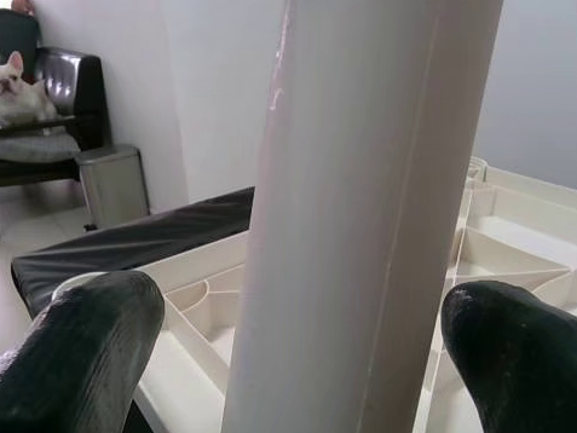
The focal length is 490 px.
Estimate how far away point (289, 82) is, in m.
0.08
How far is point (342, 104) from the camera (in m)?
0.08
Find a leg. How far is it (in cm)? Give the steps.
Pixel: (351, 276)
Edges: (248, 246), (446, 275)
Apparent size = √((446 - 248)² + (275 - 246)²) = 200 px
Physical size ≈ 3.6 cm
Distance = focal length × physical size / apparent size = 490 × 3.6 / 200 = 8.8 cm
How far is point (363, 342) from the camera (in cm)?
8.3
